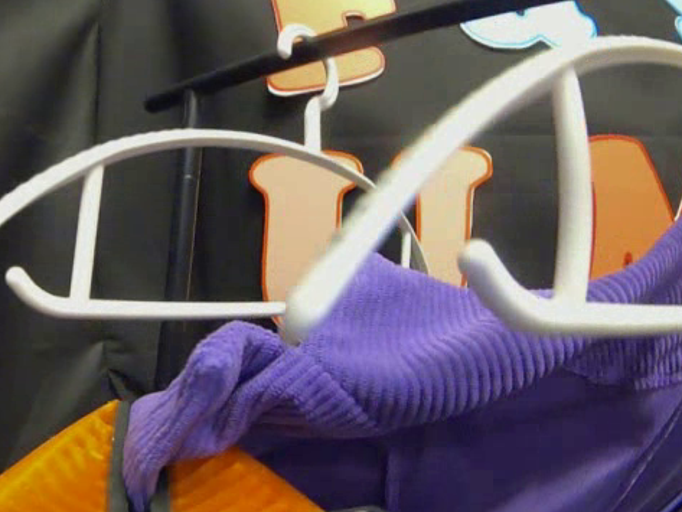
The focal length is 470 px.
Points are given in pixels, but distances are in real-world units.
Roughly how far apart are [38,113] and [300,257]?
470 millimetres

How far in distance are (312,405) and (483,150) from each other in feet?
1.751

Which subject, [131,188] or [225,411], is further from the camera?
[131,188]

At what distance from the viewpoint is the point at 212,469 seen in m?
0.104

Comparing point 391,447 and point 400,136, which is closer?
point 391,447

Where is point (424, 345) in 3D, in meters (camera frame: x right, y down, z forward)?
(0.028, 0.031, 0.141)

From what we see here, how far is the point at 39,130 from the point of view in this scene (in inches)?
21.72

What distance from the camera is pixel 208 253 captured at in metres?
0.692

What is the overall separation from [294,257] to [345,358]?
0.531 meters

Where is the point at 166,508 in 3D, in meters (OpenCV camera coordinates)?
(-0.030, 0.065, 0.083)

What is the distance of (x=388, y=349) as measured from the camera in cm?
13.9

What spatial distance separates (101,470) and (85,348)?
25.90 inches

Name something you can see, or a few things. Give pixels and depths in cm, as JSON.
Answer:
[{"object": "thin black rail", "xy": [465, 15], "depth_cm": 21.8}]

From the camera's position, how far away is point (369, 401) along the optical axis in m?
0.125

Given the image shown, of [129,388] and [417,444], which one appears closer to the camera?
[417,444]

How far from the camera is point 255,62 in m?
0.281

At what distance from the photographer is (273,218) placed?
662 mm

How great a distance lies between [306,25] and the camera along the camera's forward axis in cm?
63.8
